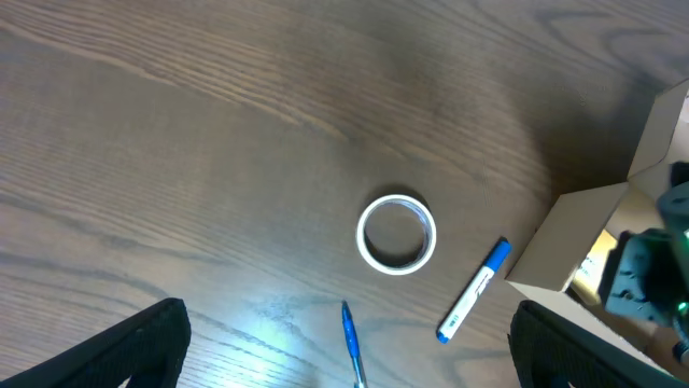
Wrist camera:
Question: How far forward until the jaws are level with the blue pen at (465, 303), in mm? Reply in plain English.
Answer: Roughly 237 mm.

Question: How far forward until the jaws are level with the tape roll at (391, 199), in mm? Reply in plain English.
Answer: Roughly 300 mm.

Question: What lateral offset do the fingertips have to make up to be aligned with the tape roll at (391, 199), in mm? Reply in plain English.
Answer: Close to 52 mm right.

Question: Please report the left/right offset of the blue pen at (465, 303) from the gripper. (in mm) Reply in plain English.
Answer: 137 mm right to line up with the blue pen at (465, 303).

